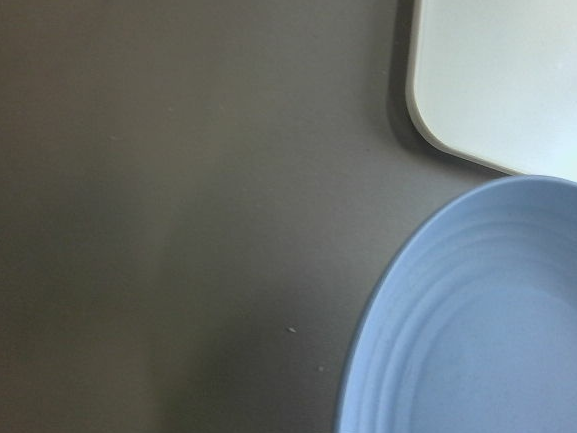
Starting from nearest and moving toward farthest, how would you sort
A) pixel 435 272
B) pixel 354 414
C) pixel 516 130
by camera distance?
1. pixel 354 414
2. pixel 435 272
3. pixel 516 130

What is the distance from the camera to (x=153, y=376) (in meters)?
0.200

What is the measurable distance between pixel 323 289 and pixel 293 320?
2.3cm

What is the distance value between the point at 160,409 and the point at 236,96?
0.494 feet

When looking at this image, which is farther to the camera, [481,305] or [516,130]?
[516,130]

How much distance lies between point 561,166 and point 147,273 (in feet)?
0.993

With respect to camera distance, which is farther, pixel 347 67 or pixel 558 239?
pixel 347 67

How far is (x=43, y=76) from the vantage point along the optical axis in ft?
0.654

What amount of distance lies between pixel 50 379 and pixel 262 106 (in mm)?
156

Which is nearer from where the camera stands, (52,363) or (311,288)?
(52,363)

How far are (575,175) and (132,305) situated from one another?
0.326m

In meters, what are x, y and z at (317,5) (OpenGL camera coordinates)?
(0.017, 0.122, -0.267)

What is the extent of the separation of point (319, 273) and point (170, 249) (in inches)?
3.04

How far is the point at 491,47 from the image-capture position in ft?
1.068

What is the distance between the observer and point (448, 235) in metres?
0.192

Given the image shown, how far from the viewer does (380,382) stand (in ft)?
0.588

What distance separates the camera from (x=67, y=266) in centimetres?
19.2

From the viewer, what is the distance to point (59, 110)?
20.0 cm

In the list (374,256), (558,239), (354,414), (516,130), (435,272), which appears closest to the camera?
(354,414)

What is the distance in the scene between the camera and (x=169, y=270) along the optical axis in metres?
0.210

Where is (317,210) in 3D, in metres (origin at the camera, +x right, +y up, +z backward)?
(0.015, 0.003, -0.247)

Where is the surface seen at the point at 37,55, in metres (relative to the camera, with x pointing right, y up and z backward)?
(-0.107, 0.068, -0.199)

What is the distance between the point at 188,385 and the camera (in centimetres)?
20.6
